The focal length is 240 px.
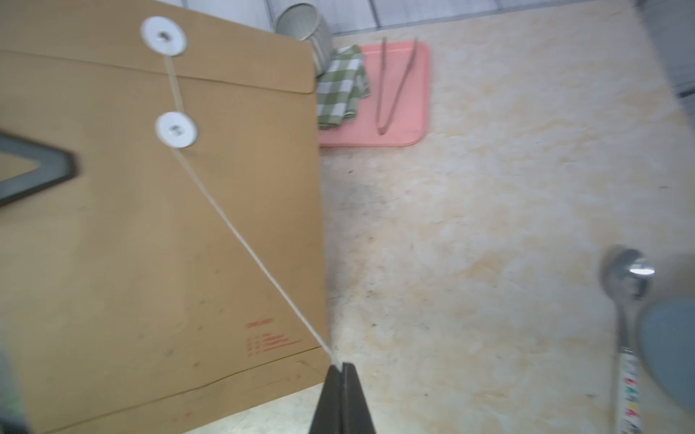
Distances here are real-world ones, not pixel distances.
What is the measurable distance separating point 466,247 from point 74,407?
14.68 inches

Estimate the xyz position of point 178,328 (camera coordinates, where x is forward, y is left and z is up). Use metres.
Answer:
(0.188, 0.127, -0.071)

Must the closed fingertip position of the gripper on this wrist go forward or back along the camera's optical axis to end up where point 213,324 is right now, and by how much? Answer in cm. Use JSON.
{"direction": "forward", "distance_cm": 10.4}

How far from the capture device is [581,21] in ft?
1.290

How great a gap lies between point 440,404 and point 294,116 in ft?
0.980

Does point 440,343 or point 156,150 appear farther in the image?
point 440,343

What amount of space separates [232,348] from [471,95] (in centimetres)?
44.6

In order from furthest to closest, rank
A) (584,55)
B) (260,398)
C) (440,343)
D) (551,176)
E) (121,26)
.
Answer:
(584,55) > (551,176) > (440,343) > (260,398) > (121,26)

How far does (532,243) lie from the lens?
0.289 meters

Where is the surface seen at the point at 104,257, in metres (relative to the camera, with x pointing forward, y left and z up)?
(0.166, 0.163, -0.017)

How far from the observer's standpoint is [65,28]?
0.490 feet

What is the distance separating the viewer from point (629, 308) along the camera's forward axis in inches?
9.88

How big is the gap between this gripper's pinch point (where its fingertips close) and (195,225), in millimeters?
157

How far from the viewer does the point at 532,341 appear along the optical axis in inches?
10.06

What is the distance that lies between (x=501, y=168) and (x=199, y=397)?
0.410 metres

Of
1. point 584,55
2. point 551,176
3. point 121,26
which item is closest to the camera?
point 121,26

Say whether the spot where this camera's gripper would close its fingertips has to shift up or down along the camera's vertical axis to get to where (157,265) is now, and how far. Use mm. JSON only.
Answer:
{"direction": "up", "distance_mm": 26}

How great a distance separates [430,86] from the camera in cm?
39.9

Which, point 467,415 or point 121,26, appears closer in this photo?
point 121,26

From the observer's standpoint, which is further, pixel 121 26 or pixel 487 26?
pixel 487 26

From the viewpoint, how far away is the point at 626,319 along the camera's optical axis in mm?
249

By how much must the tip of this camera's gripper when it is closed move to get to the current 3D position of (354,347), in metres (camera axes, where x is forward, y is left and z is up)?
(0.187, -0.013, -0.076)

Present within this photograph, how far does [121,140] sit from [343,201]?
0.241 metres

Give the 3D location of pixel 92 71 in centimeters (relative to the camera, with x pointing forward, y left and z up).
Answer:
(15.6, 16.0, 9.5)

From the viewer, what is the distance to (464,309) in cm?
27.7

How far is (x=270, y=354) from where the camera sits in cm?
22.2

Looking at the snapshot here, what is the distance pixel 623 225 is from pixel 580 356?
0.152 m
